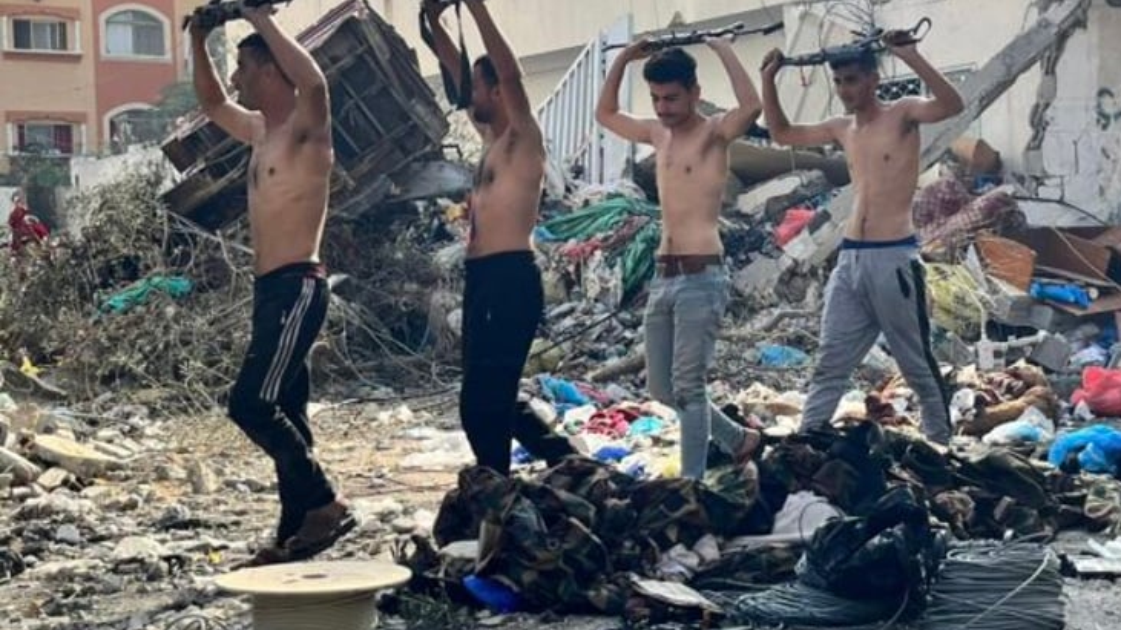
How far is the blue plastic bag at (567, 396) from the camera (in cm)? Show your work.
Edge pixels: (537, 378), (590, 403)
Physical span ~ 40.7 cm
Span in the image = sqrt((590 - 537)**2 + (403 - 378)**2) = 59 px
Focal length ~ 1510 px
Distance from the camera = focal length * physical span / span in the image = 1510 * 40.7 / 59 = 1041.6 cm
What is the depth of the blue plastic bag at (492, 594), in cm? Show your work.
Edge pixels: (462, 580), (522, 609)
Physical span ~ 21.2 cm
Span in the image = sqrt((522 - 462)**2 + (609 - 580)**2) = 67 px
Distance from the camera = focal length * physical span / span in the image = 1510 * 21.2 / 67 = 477.8 cm
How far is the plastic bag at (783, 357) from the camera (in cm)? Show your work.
Edge pixels: (757, 353), (809, 360)
Physical span ~ 39.8 cm
Span in the image = sqrt((809 - 757)**2 + (360 - 353)**2) = 52 px
Distance from the camera = focal length * physical span / span in the image = 1510 * 39.8 / 52 = 1155.7 cm
